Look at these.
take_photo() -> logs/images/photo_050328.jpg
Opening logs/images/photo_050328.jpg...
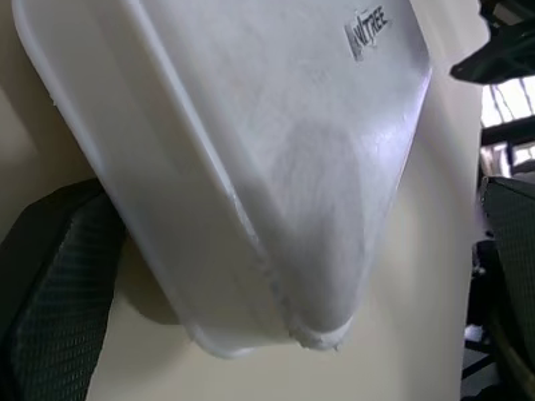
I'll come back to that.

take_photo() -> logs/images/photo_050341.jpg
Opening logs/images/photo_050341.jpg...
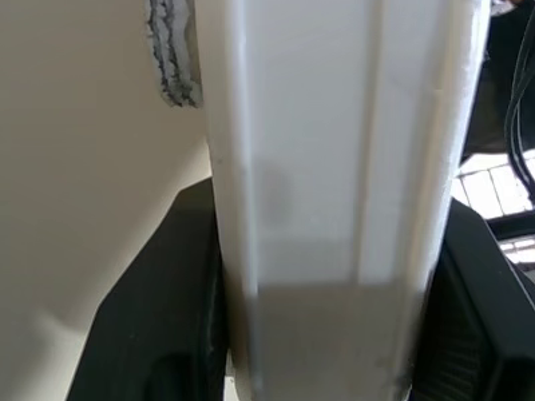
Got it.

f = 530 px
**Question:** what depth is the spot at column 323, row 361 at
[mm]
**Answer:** 73 mm

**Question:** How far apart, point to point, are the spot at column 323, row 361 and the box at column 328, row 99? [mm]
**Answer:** 36 mm

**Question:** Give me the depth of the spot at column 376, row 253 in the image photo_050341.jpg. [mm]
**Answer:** 64 mm

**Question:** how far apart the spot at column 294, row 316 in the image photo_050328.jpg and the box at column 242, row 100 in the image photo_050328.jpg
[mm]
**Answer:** 34 mm

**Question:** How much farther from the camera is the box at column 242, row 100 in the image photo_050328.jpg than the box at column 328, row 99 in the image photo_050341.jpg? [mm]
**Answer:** 20 mm

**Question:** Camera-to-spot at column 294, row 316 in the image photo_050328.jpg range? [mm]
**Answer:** 82 mm

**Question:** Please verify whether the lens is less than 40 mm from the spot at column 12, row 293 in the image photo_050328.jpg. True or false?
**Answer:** False

